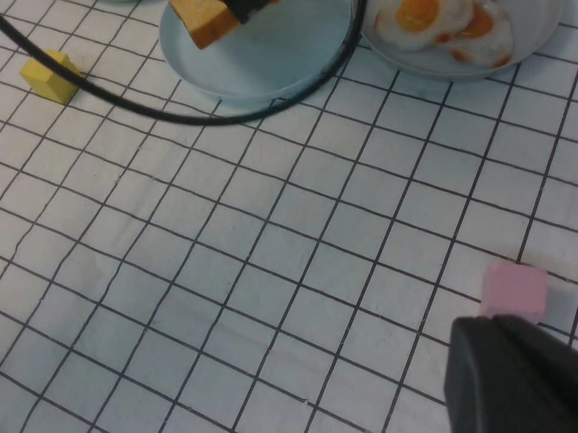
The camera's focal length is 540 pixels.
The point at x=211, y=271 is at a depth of 0.442 meters.
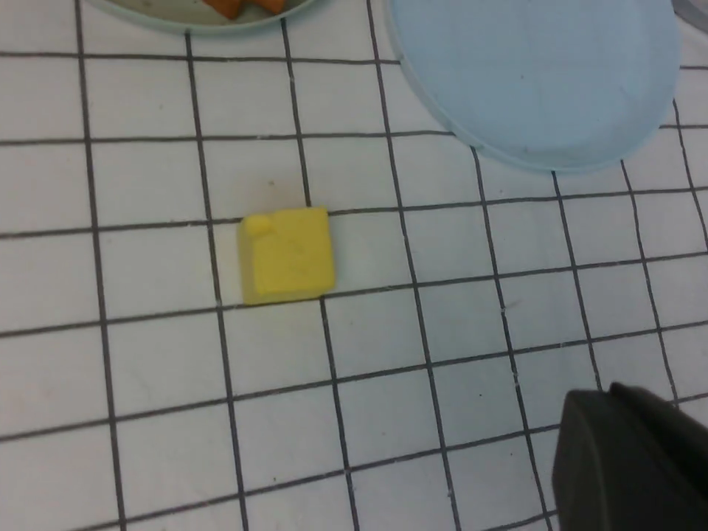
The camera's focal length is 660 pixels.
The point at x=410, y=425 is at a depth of 0.316 meters.
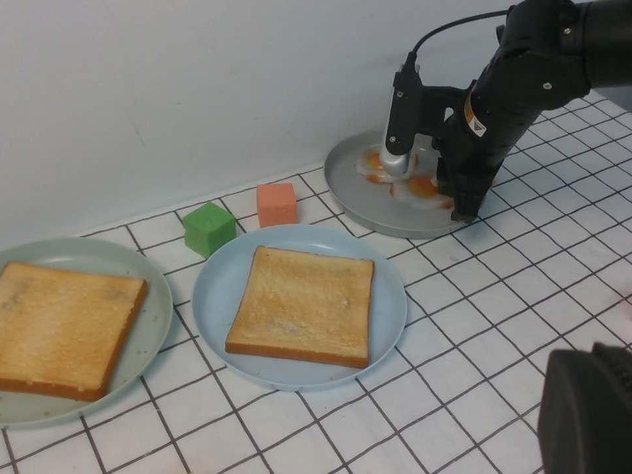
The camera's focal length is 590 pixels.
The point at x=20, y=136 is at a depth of 0.512 meters.
